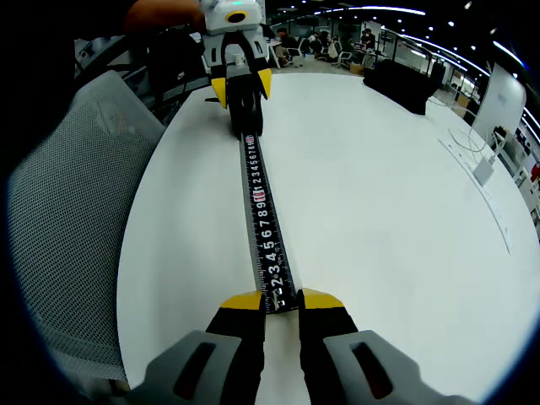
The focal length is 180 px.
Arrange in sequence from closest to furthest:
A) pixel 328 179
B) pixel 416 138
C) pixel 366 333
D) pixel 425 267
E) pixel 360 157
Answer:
pixel 366 333 < pixel 425 267 < pixel 328 179 < pixel 360 157 < pixel 416 138

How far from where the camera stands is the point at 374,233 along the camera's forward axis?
0.489 ft

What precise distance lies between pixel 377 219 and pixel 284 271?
0.340 feet

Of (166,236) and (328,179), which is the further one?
(328,179)

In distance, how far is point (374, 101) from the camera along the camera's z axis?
341 millimetres

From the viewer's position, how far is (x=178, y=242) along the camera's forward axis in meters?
0.151

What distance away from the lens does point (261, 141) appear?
23.5 centimetres

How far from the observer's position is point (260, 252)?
13.5 centimetres

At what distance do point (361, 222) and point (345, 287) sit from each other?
0.064m

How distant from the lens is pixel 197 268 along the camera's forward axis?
137 mm

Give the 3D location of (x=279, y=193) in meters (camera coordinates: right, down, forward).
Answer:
(0.003, -0.014, 0.180)

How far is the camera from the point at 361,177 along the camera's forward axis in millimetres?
189

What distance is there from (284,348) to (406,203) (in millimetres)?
188

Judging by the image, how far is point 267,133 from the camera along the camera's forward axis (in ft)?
0.804

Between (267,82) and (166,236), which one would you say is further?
(267,82)

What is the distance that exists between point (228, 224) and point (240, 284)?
57 mm

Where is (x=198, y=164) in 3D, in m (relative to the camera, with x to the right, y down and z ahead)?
(-0.102, -0.056, 0.215)
